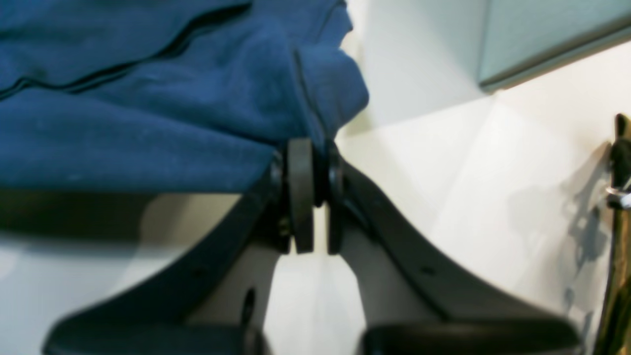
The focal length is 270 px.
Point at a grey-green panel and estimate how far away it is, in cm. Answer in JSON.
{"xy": [552, 34], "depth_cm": 20.4}
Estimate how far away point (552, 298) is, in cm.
28.7
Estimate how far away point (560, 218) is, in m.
0.296
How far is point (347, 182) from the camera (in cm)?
9.2
